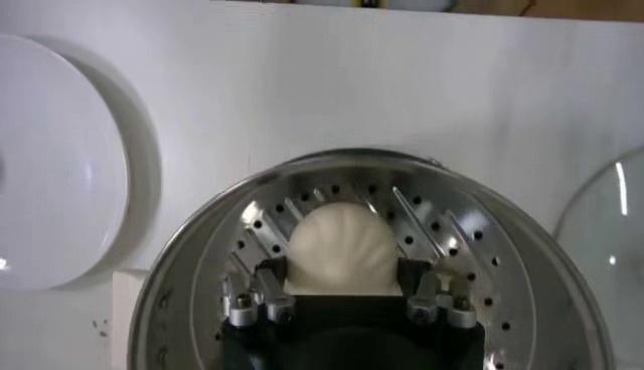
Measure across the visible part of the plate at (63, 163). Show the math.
True size ≈ 28.6 cm
Edges: (64, 59), (64, 283)
Size in pixels = 283 − 59 = 224 px
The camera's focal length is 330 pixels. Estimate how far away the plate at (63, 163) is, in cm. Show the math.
Depth = focal length × true size ÷ size in pixels = 330 × 28.6 ÷ 224 = 42.1 cm
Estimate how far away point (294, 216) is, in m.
0.265
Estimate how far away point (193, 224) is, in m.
0.199
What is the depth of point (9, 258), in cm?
45.8
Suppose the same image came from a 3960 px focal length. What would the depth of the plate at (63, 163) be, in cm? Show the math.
Depth = focal length × true size ÷ size in pixels = 3960 × 28.6 ÷ 224 = 505.6 cm
